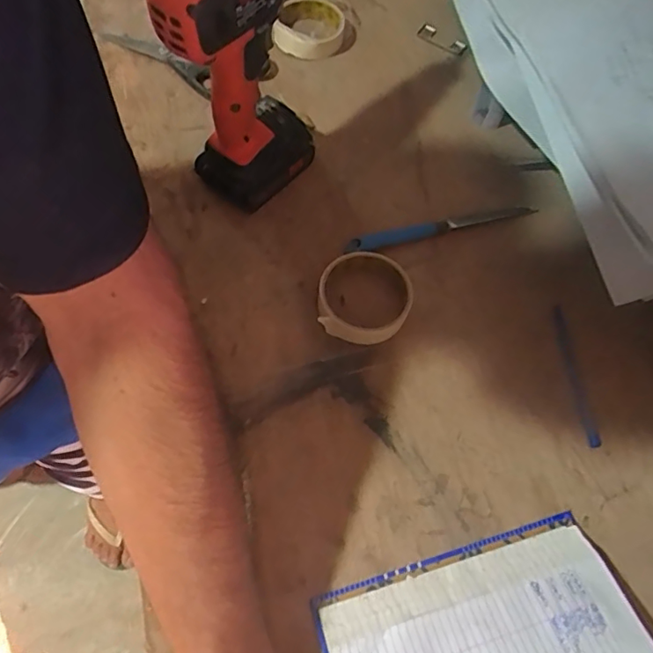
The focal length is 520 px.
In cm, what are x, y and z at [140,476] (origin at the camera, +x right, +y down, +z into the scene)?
(-9.3, 7.5, 25.9)

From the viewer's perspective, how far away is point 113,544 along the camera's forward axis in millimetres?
1103

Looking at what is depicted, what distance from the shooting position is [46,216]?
7.75 inches

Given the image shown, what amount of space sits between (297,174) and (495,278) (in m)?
0.231

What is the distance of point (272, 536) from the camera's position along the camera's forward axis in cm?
39.4

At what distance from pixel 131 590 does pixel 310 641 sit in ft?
2.872

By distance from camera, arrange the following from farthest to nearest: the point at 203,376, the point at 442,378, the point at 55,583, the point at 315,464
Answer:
the point at 55,583 > the point at 442,378 > the point at 315,464 > the point at 203,376

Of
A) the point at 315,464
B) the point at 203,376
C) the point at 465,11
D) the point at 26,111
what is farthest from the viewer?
the point at 465,11

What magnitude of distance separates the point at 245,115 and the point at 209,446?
1.013 feet

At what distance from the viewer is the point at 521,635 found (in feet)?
1.153

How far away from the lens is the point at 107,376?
248 mm

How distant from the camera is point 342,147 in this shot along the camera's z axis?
578 millimetres

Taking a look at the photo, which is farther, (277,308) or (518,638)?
(277,308)

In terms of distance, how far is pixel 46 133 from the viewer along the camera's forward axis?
7.14 inches

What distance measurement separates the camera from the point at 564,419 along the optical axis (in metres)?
0.445

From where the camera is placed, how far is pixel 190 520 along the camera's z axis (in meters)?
0.269

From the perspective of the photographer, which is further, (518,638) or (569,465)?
(569,465)

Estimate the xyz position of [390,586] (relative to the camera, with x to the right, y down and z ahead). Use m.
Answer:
(0.047, 0.191, 0.380)

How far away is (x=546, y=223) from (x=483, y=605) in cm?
36.9

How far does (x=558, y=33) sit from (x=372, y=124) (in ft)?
0.686

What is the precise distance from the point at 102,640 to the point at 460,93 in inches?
46.41

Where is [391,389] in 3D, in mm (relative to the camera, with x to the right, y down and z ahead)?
(56, 55, 452)

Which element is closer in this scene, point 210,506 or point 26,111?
point 26,111
